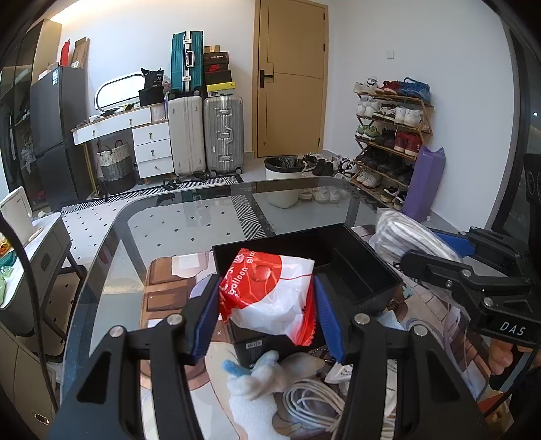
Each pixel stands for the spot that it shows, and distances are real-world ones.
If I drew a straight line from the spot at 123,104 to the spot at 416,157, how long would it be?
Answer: ~2604 mm
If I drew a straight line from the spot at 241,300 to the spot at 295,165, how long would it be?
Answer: ~1331 mm
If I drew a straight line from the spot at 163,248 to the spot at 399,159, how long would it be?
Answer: ~1740 mm
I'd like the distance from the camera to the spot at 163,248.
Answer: ~329 mm
